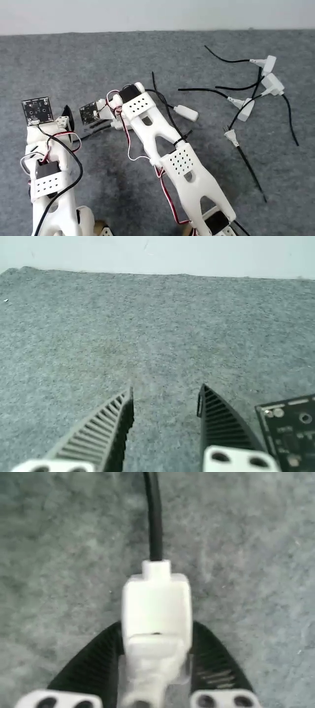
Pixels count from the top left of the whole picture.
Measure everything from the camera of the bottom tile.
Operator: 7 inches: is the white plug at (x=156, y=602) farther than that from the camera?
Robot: No.
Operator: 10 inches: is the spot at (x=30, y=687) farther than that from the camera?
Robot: No.
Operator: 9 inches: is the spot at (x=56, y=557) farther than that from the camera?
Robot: No.
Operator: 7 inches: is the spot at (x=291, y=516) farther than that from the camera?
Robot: No.
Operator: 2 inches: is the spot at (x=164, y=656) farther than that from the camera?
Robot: Yes.
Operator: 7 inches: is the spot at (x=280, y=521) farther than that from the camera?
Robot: No.
